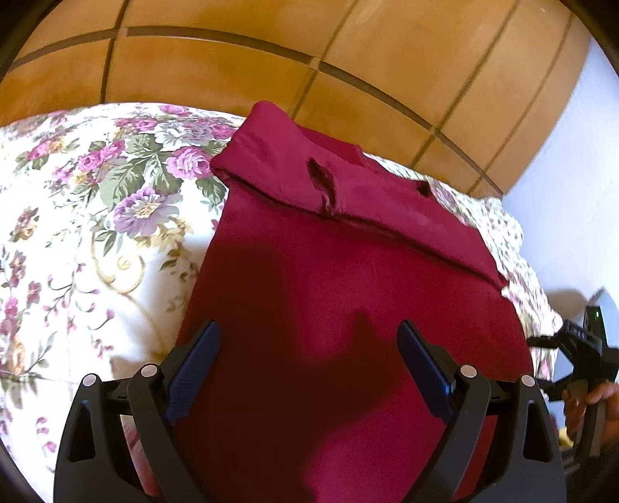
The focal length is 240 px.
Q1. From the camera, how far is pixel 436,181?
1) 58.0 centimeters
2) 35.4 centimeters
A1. 1

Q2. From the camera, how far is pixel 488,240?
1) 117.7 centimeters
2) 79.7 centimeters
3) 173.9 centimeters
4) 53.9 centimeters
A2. 4

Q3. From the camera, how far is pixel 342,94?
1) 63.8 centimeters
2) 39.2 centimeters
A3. 2

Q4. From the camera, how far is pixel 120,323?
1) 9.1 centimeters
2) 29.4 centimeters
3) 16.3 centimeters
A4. 1

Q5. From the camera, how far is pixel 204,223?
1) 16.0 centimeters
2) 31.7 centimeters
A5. 1

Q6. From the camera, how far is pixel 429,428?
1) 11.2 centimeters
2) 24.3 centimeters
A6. 1

